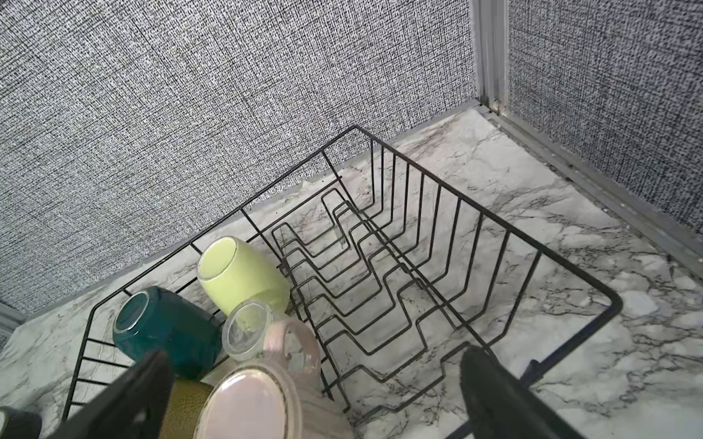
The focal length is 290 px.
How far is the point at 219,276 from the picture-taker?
305mm

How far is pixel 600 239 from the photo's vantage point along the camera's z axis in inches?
13.53

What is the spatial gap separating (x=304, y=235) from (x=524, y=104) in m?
0.431

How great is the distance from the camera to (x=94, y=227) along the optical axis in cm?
57.0

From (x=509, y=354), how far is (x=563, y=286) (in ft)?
0.283

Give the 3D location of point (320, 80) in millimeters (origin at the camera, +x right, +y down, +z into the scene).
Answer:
(-57, -232, 501)

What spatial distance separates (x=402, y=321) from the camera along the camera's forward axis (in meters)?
0.353

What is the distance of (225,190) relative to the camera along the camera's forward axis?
589 mm

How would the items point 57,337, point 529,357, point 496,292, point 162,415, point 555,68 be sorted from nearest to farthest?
point 162,415 < point 529,357 < point 496,292 < point 555,68 < point 57,337

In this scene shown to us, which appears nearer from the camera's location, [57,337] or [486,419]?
[486,419]

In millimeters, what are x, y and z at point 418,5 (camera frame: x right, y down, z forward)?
(105, -322, 464)

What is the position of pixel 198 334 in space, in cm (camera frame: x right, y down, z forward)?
(-18.7, 13.1, 34.4)

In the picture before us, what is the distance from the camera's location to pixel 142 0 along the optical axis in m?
0.364

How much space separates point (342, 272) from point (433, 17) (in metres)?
0.414

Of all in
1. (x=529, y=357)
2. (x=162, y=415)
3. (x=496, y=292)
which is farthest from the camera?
(x=496, y=292)

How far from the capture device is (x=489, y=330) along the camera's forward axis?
0.323m

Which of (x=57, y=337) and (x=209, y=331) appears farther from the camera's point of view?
(x=57, y=337)

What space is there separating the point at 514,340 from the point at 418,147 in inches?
12.35

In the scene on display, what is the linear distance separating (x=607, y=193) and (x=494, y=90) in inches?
9.58

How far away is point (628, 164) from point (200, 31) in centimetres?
60.1

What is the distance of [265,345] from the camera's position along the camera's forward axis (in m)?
0.243

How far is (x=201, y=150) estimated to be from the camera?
52.5cm

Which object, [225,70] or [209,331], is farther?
[225,70]
